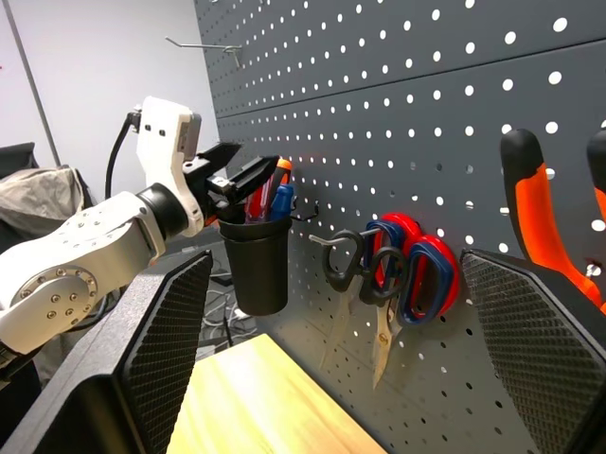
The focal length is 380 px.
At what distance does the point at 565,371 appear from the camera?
0.066 metres

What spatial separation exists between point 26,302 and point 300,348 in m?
0.399

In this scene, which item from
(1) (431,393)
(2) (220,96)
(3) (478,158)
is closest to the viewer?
(3) (478,158)

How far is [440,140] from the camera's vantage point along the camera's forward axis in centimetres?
23.9

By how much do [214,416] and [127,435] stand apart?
496 millimetres

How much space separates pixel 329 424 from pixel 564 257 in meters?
0.385

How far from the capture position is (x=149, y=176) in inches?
12.16

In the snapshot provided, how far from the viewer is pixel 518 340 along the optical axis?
80mm

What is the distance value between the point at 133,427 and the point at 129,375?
0.035 feet

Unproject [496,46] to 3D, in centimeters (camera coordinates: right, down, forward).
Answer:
(10.4, -9.6, 19.3)

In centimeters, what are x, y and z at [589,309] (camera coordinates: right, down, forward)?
(5.4, 1.5, 6.9)

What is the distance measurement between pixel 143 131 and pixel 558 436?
306mm

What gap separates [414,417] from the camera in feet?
1.153

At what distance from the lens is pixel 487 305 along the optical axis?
9.4 centimetres

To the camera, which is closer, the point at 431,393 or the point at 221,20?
the point at 431,393

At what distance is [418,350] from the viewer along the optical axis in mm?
319

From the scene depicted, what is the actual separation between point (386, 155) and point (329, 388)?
1.163 ft

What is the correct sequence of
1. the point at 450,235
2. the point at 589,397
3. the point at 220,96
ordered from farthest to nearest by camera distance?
1. the point at 220,96
2. the point at 450,235
3. the point at 589,397

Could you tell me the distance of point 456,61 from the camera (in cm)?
21.4

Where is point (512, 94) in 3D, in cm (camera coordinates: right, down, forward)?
(11.1, -7.0, 19.2)

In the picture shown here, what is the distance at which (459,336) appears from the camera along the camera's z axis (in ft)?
0.890

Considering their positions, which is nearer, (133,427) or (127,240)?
(133,427)

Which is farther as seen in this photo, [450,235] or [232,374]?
[232,374]
